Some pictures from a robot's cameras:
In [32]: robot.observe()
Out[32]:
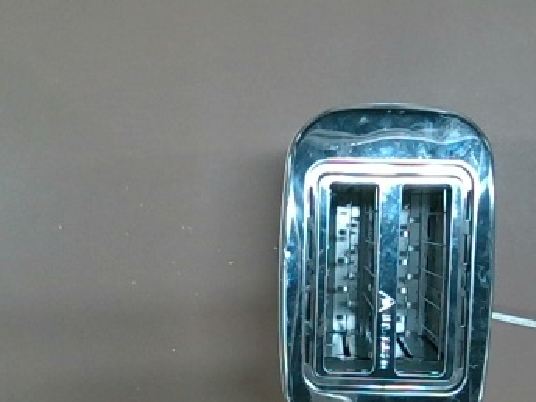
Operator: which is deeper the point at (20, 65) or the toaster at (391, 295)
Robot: point at (20, 65)
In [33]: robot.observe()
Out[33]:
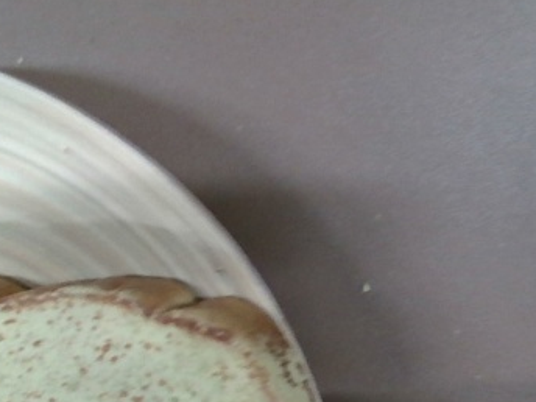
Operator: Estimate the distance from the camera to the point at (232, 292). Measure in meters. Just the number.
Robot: 0.185
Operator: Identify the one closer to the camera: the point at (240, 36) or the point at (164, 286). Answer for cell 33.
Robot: point at (164, 286)
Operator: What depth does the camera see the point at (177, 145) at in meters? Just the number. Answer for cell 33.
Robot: 0.219
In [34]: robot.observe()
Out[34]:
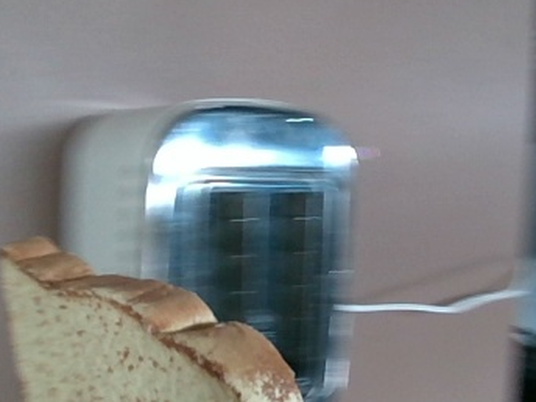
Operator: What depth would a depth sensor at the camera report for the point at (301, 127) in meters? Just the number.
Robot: 0.417
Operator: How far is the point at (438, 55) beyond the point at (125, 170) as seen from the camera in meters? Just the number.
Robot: 0.362
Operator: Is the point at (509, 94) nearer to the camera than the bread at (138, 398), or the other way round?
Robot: bread at (138, 398)
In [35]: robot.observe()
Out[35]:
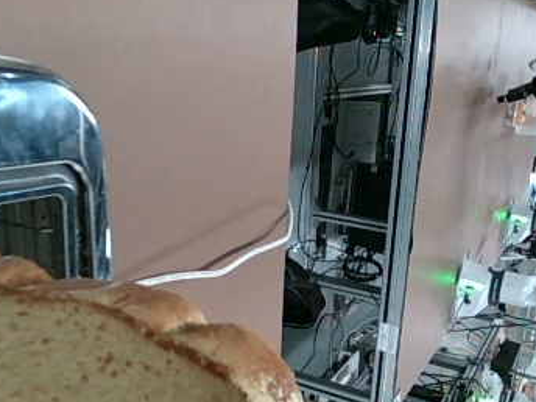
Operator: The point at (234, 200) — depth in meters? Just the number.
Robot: 0.738
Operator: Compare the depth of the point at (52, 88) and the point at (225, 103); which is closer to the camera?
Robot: point at (52, 88)
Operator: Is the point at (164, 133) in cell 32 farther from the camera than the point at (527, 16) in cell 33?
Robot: Yes
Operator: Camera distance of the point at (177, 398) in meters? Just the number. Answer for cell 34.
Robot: 0.163
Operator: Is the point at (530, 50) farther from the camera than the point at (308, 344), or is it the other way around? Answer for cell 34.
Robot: point at (530, 50)
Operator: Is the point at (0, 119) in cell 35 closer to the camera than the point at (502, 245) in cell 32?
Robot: Yes
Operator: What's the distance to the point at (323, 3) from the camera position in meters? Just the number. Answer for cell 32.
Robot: 0.623
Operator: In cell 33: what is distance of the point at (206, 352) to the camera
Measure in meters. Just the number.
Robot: 0.165
